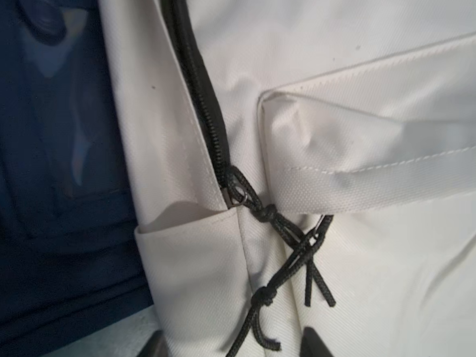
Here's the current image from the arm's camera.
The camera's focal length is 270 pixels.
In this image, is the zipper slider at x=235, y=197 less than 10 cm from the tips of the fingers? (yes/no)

yes

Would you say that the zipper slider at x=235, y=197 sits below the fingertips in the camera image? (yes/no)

no

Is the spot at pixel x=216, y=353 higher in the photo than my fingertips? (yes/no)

no

